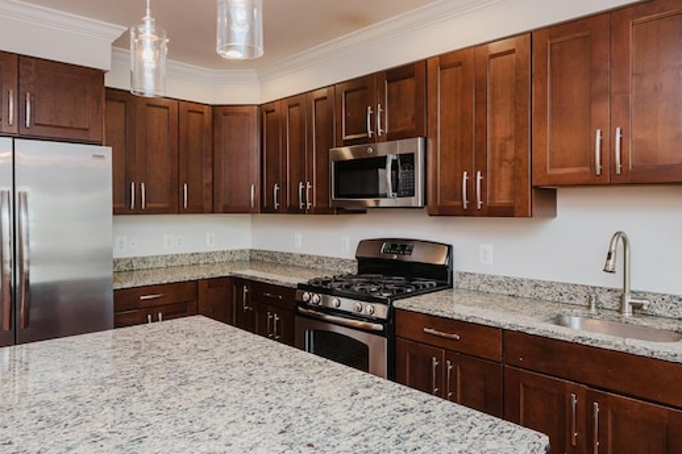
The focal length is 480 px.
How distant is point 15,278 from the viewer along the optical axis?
101 inches

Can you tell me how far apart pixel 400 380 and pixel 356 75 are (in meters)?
1.99

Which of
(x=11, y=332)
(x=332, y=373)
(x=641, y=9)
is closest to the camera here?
(x=332, y=373)

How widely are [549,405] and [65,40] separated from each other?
3284 millimetres

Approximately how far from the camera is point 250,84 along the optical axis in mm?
4138

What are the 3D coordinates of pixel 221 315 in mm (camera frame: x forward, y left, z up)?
(3695, 917, -674)

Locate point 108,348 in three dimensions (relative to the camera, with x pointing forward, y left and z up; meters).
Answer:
(1.67, 0.81, -0.42)

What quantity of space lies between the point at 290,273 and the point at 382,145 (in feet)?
4.17

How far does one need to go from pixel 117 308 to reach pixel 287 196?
56.8 inches

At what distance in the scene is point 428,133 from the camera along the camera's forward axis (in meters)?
2.81

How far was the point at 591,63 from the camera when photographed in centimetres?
219

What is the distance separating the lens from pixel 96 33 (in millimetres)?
2974

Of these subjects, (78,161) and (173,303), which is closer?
(78,161)

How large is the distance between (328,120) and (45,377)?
2.48 m

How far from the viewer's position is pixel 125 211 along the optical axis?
3.44 metres

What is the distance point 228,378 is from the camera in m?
1.39

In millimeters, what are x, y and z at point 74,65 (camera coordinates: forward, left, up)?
(2881, 1655, 1005)

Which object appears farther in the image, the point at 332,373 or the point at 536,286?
the point at 536,286

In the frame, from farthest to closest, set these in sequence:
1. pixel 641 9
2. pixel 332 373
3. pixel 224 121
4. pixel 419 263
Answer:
pixel 224 121 → pixel 419 263 → pixel 641 9 → pixel 332 373

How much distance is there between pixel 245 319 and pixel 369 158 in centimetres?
156

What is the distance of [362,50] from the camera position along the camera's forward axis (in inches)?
128

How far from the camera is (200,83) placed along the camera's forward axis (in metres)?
4.04

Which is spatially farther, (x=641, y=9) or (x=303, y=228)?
(x=303, y=228)
